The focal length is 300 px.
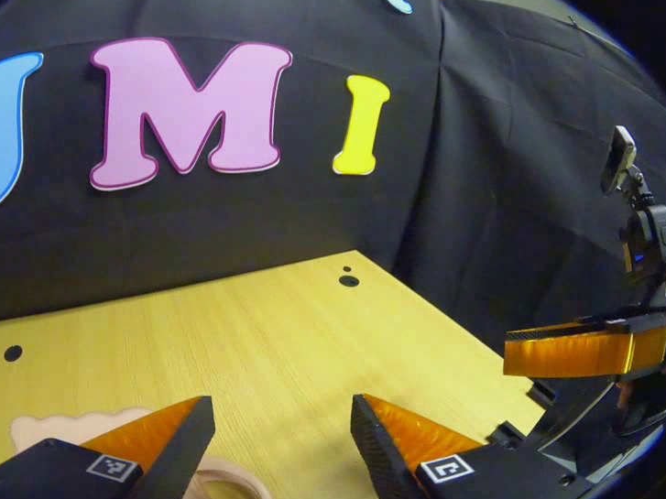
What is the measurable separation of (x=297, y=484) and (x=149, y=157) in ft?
1.92

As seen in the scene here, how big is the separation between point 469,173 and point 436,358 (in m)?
0.64

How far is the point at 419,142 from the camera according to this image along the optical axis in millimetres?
793

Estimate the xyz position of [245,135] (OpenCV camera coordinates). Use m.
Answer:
(-0.150, -0.239, 0.477)

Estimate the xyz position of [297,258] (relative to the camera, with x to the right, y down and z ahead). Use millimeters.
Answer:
(-84, 24, 690)

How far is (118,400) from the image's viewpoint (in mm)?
290

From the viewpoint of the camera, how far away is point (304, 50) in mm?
465

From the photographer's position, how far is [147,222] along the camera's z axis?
450 millimetres

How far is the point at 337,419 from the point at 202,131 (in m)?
0.56

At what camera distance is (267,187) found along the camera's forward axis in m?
0.56

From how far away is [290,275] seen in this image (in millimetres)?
672

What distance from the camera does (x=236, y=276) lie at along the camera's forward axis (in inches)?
24.28

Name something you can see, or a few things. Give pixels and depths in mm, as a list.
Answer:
- table [266, 337]: 481 mm

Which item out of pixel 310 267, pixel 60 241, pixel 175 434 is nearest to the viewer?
pixel 175 434

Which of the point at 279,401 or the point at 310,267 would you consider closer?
the point at 279,401

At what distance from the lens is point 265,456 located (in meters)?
0.28

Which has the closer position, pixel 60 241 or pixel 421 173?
pixel 60 241

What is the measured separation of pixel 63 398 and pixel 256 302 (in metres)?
0.43
